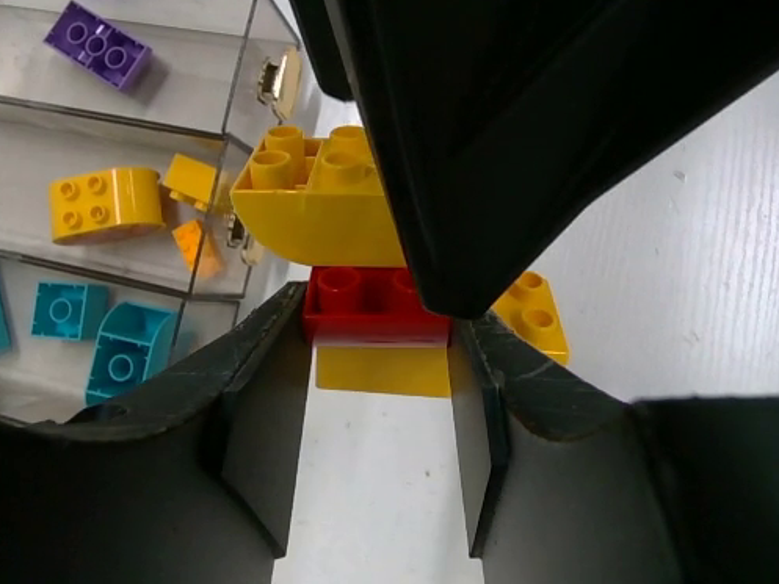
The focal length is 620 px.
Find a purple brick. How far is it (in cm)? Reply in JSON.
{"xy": [85, 36], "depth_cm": 36.4}
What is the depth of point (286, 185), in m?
0.14
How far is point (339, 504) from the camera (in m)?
0.33
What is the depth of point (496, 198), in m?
0.09
